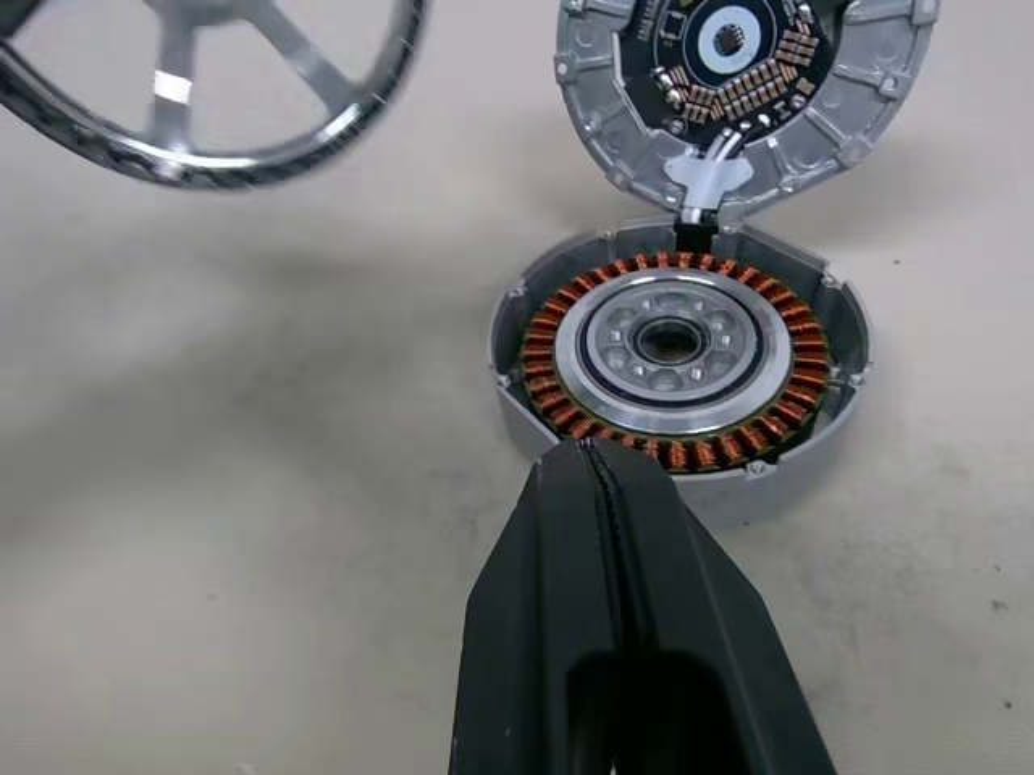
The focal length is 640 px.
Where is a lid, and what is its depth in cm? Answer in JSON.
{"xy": [713, 108], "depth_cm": 17.2}
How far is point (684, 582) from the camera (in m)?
0.06
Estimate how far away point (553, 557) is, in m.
0.07
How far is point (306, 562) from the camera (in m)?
0.16
